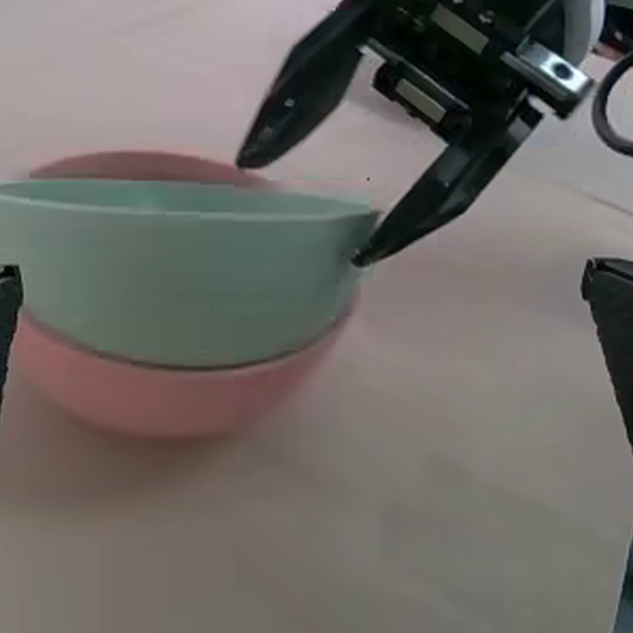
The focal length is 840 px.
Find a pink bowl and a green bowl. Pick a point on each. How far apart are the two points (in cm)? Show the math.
Pink bowl: at (160, 389), depth ≈ 24.0 cm
Green bowl: at (168, 270), depth ≈ 22.6 cm
Gap across the image ≈ 3.5 cm
Depth gap = 24.0 - 22.6 = 1.4 cm
Total distance = sqrt(gap across the image^2 + depth gap^2) = sqrt(3.5^2 + 1.4^2) = 3.8 cm
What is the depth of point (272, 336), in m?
0.248
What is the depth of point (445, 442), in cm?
30.5
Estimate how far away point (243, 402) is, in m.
0.255
